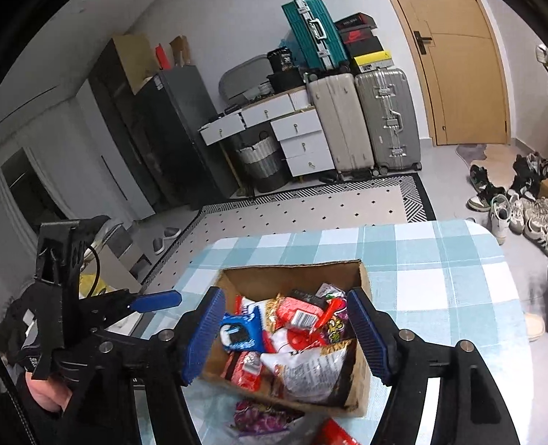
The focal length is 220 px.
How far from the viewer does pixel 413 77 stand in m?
1.267

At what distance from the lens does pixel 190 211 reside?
2274mm

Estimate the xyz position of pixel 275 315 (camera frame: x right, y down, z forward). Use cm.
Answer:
(0.1, 11.2, 25.6)

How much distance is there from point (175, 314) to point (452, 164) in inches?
71.26

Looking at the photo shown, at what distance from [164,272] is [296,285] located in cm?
151.7

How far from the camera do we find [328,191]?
1501mm

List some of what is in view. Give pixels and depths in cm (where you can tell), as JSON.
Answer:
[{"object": "blue Oreo pack", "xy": [239, 333], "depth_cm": 24.6}, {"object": "purple snack pack", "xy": [261, 417], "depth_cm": 15.5}, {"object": "red pack", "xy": [337, 439]}, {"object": "open cardboard box", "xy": [363, 275], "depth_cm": 20.5}]

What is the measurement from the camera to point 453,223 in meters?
0.309

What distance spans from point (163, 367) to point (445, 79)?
2.187 m

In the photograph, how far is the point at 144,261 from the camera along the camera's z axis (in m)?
1.757

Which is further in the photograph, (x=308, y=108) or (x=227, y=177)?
(x=227, y=177)

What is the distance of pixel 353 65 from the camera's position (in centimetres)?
115.8

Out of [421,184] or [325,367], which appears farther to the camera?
[421,184]

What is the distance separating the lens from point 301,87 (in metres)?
1.312

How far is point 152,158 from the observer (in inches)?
83.25

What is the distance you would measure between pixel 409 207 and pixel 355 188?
43.2cm

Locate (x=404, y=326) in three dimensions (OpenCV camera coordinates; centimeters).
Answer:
(16.1, 12.8, 22.1)

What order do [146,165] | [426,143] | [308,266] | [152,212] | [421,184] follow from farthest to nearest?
[152,212]
[146,165]
[426,143]
[421,184]
[308,266]
